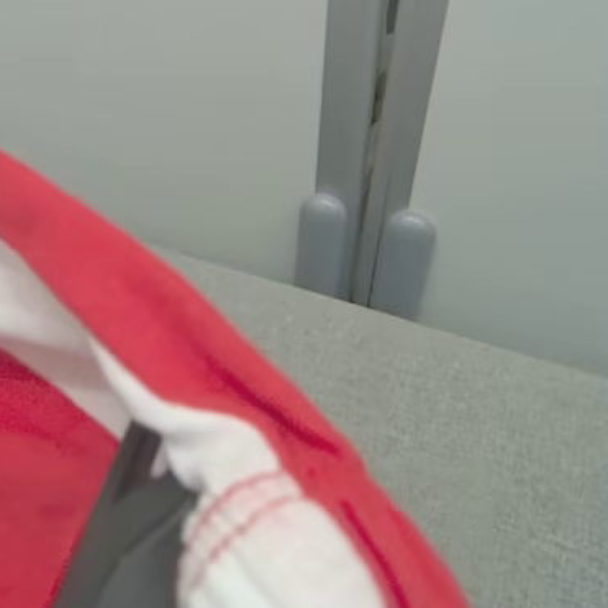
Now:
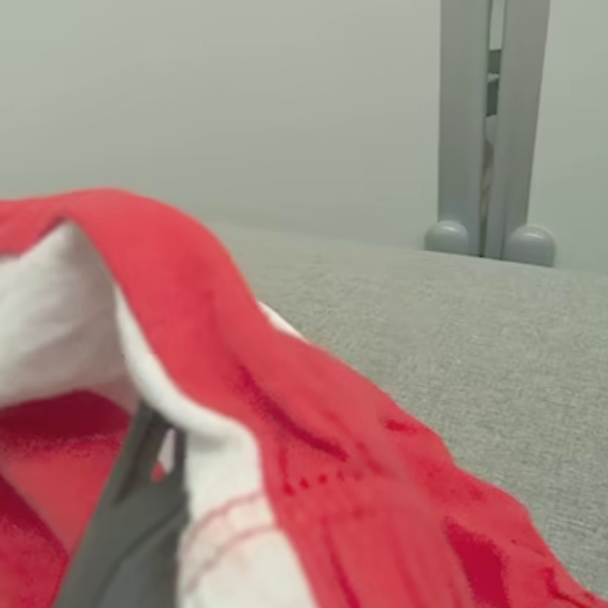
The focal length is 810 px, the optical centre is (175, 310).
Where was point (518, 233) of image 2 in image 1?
[398, 217]
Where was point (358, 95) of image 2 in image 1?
[233, 45]
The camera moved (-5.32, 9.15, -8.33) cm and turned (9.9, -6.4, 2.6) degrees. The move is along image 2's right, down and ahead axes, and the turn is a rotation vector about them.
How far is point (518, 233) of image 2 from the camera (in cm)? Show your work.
In image 1: (398, 217)
Lens distortion: small
With the camera's turn undone = (398, 217) rotated by (-9.9, 6.4, -2.6) degrees = (496, 344)
Shift in y = 344 - 233 = 111 px
Pixels from centre = 344 - 310 = 34 px
Depth = (focal length × move down - pixels from centre × move ahead) / shift = (810 × 9.15 - 34 × (-8.33)) / 111 = (7411.5 - (-283.22)) / 111 = 7694.72 / 111 = 69.3 cm
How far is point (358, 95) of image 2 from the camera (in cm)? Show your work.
In image 1: (233, 45)
Lens distortion: small
With the camera's turn undone = (233, 45) rotated by (-9.9, 6.4, -2.6) degrees = (312, 186)
Shift in y = 186 - 95 = 91 px
Pixels from centre = 186 - 310 = -124 px
Depth = (focal length × move down - pixels from centre × move ahead) / shift = (810 × 9.15 - (-124) × (-8.33)) / 91 = (7411.5 - 1032.92) / 91 = 6378.58 / 91 = 70.1 cm
